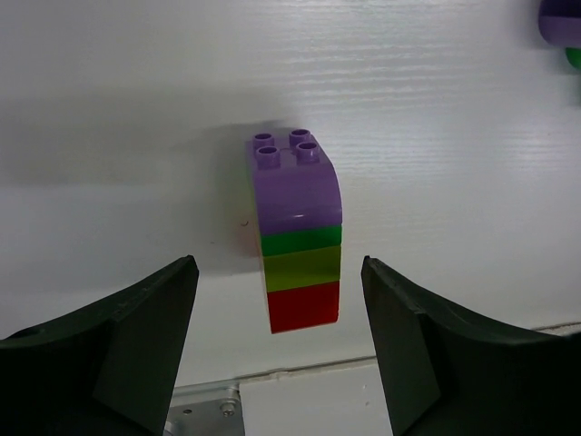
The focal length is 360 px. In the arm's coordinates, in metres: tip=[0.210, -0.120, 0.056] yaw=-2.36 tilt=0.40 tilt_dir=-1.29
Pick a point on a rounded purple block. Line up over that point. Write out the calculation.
Rounded purple block: at (295, 185)
Where the gripper would land: (277, 262)
Offset right in the image ≈ 0.006 m
Offset up in the image ≈ 0.038 m
Image right, in the arm's axes = (cos(yaw), sin(yaw)) = (cos(-2.36), sin(-2.36)) = (-0.710, -0.704)
Image up, in the arm's axes = (-sin(yaw), cos(yaw)) = (0.704, -0.710)
Move = offset right * image right + offset up * image up = 0.006 * (-0.710, -0.704) + 0.038 * (0.704, -0.710) = (0.022, -0.031) m
Target = tip + move = (0.210, -0.120) + (0.022, -0.031) = (0.232, -0.151) m
Length of the move = sqrt(0.022^2 + (-0.031)^2) = 0.038 m
Lined up to begin with (within 0.02 m)? 0.038 >= 0.02, so no
